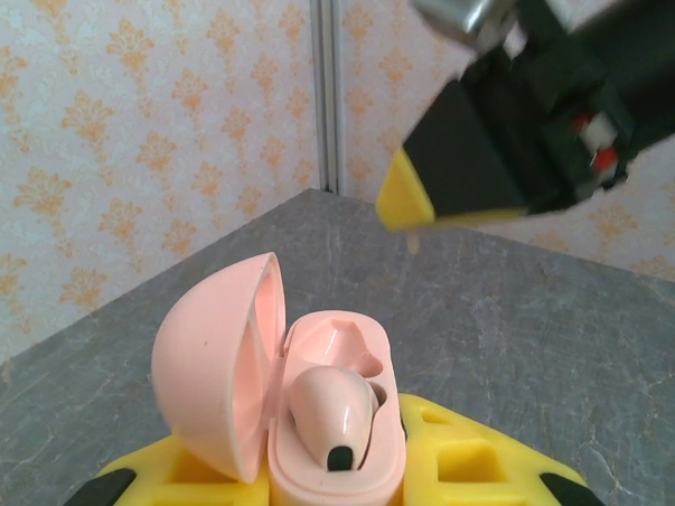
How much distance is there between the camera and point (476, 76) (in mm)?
173

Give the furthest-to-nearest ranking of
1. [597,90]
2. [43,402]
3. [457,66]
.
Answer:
1. [457,66]
2. [43,402]
3. [597,90]

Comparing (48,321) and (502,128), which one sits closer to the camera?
(502,128)

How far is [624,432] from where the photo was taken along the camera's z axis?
37.8cm

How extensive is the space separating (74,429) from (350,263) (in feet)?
1.22

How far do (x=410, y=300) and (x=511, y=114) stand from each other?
1.279 ft

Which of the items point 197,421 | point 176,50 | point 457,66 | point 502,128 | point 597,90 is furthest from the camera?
point 457,66

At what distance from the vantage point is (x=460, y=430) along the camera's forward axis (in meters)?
0.07

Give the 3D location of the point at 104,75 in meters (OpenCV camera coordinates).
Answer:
(-0.258, -0.197, 0.482)

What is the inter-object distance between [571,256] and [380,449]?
2.106ft

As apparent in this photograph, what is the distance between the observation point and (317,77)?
76.9 cm

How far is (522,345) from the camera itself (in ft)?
1.55

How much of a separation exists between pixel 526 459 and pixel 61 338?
22.17 inches

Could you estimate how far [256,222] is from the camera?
73.3cm

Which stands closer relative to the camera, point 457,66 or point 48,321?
point 48,321

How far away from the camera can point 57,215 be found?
478 mm

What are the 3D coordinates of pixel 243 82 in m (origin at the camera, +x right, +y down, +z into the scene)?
(-0.139, -0.251, 0.648)

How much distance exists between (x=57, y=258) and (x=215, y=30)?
35.2 cm

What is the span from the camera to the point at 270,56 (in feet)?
2.22

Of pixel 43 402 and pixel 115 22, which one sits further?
pixel 115 22

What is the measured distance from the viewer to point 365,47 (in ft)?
2.38

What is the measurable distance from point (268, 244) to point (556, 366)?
0.42 metres

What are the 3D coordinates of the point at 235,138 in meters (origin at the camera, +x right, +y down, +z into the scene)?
(-0.154, -0.173, 0.664)
